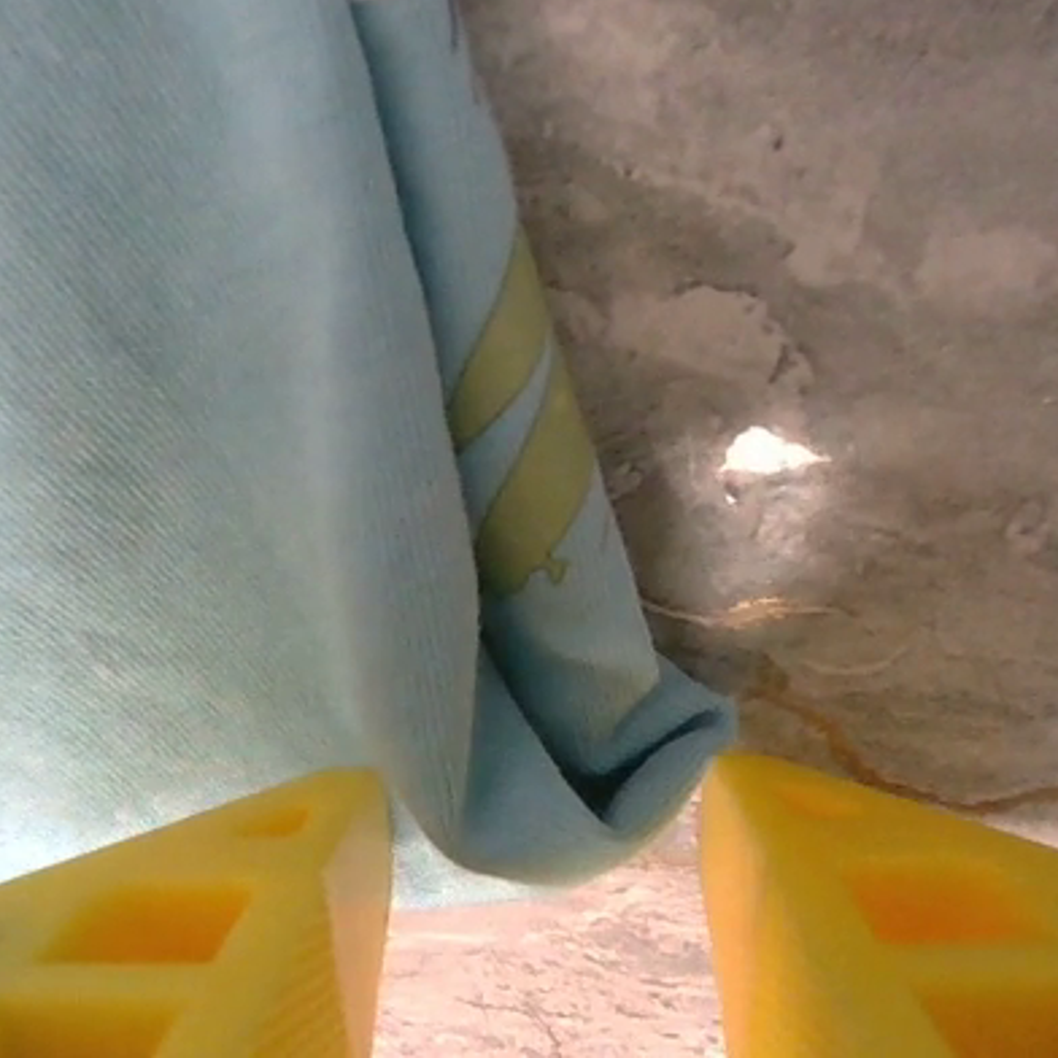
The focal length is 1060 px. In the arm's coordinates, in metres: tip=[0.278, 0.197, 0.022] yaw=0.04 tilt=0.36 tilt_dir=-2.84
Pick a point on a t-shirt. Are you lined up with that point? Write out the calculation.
T-shirt: pixel (17, 357)
Spot straight below the gripper: (544, 810)
Error right in the picture ≈ -0.044 m
Error up in the picture ≈ 0.040 m
Picture right, in the arm's axes = (cos(yaw), sin(yaw)) = (cos(0.04), sin(0.04)) = (0.999, 0.040)
Picture up, in the arm's axes = (-sin(yaw), cos(yaw)) = (-0.040, 0.999)
Move = error right × picture right + error up × picture up = -0.044 × (0.999, 0.040) + 0.040 × (-0.040, 0.999) = (-0.046, 0.038) m
Goal = tip + move = (0.278, 0.197) + (-0.046, 0.038) = (0.232, 0.235) m
Distance to move = √((-0.046)² + 0.038²) = 0.060 m
Lined up (within 0.02 m)? 0.060 ≥ 0.02, so no
